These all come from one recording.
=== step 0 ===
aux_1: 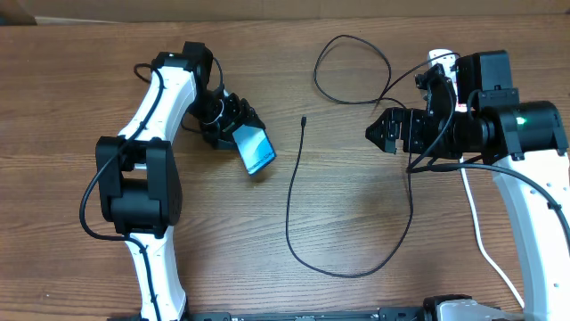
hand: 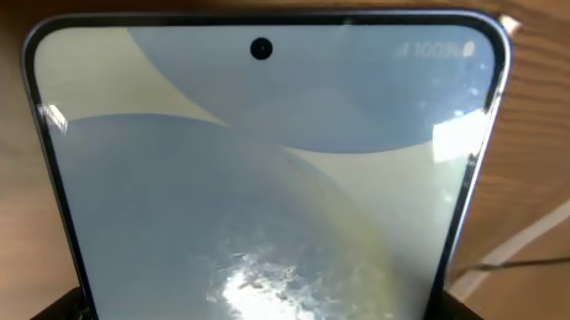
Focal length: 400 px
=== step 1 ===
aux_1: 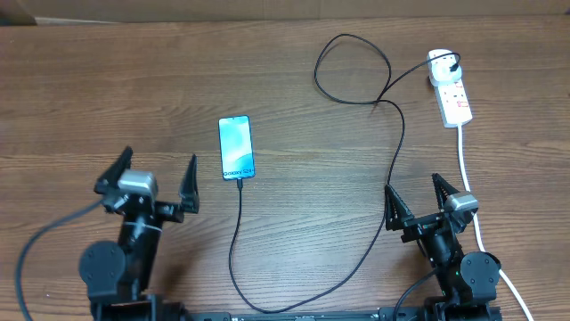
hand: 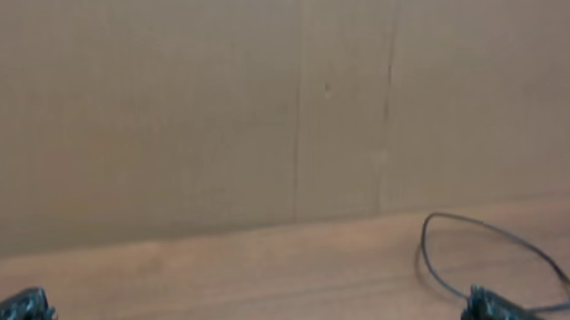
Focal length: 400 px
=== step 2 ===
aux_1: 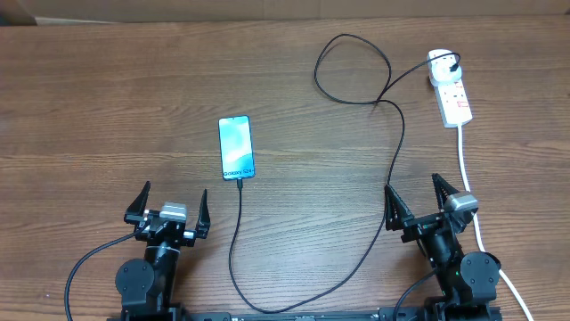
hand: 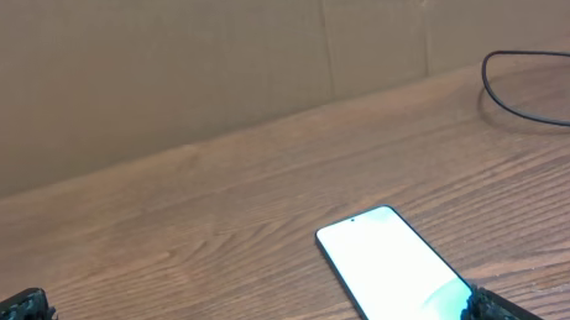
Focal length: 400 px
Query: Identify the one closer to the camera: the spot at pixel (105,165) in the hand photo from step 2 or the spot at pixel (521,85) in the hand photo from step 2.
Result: the spot at pixel (521,85) in the hand photo from step 2
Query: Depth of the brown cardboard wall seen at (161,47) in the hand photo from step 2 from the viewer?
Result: about 22.3 inches
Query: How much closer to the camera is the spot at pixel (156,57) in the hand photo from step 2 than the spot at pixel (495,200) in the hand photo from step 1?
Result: 7.8 inches
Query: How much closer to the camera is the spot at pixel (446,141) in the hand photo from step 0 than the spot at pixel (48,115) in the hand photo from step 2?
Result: 20.3 inches
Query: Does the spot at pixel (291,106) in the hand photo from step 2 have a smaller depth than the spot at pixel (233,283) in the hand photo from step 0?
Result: no
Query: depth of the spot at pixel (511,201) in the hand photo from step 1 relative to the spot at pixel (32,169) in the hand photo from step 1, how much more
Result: about 7.3 inches
